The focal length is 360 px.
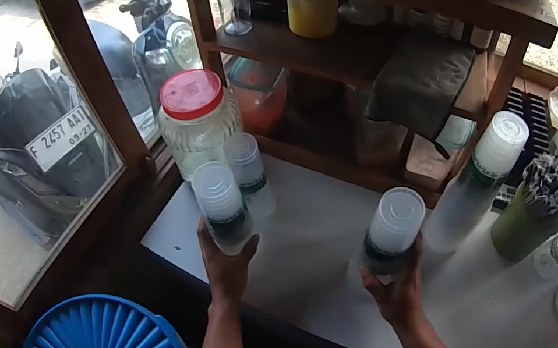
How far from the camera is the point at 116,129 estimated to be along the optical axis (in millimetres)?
640

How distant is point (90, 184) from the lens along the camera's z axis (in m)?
1.185

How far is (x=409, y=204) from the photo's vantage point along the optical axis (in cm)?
41.0

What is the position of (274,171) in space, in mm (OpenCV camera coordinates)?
(-9, -5, 752)

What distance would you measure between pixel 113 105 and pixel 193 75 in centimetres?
16.1

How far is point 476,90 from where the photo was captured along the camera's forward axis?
0.513 meters

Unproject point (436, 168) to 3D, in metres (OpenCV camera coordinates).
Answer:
(0.308, -0.003, 0.654)

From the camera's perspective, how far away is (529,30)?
33.9 centimetres

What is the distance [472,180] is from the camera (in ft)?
1.568

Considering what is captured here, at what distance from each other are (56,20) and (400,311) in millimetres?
666

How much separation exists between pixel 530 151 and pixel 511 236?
191 millimetres

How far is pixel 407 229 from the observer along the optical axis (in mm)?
415

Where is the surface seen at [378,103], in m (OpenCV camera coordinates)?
(0.157, -0.108, 0.542)

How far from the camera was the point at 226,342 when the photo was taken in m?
0.500

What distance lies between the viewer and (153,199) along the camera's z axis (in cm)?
74.2

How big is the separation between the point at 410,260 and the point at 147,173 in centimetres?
54.8

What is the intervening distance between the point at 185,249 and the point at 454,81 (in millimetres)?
575

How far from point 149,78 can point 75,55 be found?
1062mm
